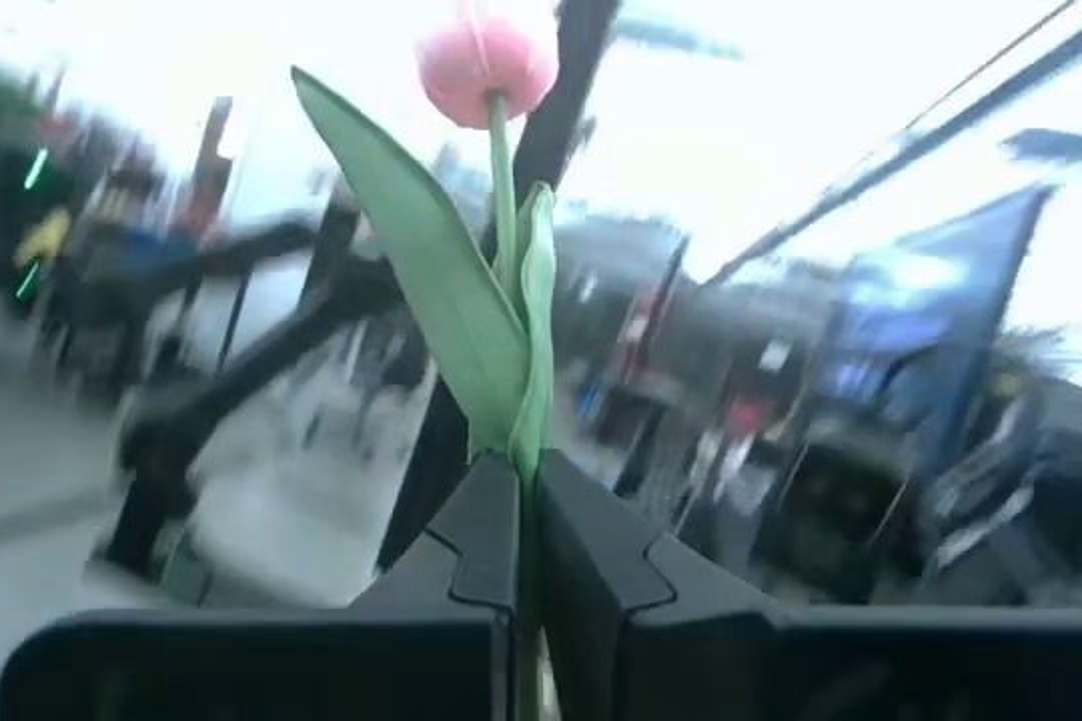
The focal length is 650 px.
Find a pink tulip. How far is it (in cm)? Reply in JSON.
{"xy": [489, 53], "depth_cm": 12.2}
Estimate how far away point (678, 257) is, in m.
3.829
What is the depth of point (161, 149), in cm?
354.8
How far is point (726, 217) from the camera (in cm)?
380.1
